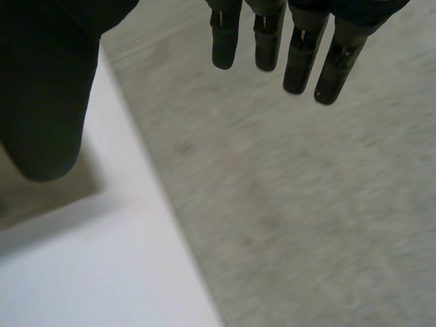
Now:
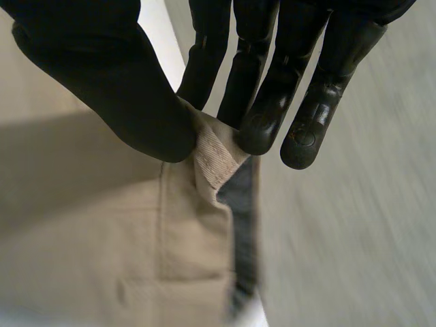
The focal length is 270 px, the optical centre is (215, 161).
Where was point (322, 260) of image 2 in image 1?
[287, 252]
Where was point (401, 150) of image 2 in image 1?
[359, 115]
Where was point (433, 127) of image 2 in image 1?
[387, 88]
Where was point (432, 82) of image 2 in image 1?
[382, 39]
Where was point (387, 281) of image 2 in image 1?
[357, 261]
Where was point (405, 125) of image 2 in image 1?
[361, 87]
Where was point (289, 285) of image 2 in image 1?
[252, 290]
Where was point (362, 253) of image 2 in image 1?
[329, 236]
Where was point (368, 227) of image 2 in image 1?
[333, 206]
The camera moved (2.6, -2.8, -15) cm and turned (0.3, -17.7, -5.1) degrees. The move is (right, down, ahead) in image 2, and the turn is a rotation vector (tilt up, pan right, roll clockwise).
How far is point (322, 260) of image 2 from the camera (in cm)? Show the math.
Same point in image 1: (287, 252)
Lens distortion: small
Corrected for the turn = (287, 252) rotated by (-0.3, 17.7, 5.1) degrees = (378, 278)
Disparity in x = 378 - 322 = 56 px
Pixels from centre = 378 - 215 = 163 px
Depth = (focal length * move right - pixels from centre * move ahead) / disparity = (270 * 2.6 - 163 * (-15)) / 56 = (702 - (-2445)) / 56 = 3147 / 56 = 56.2 cm
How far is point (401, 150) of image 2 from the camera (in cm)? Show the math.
Same point in image 1: (359, 115)
Lens distortion: small
Corrected for the turn = (359, 115) rotated by (-0.3, 17.7, 5.1) degrees = (497, 125)
Disparity in x = 497 - 401 = 96 px
Pixels from centre = 497 - 215 = 282 px
Depth = (focal length * move right - pixels from centre * move ahead) / disparity = (270 * 2.6 - 282 * (-15)) / 96 = (702 - (-4230)) / 96 = 4932 / 96 = 51.4 cm
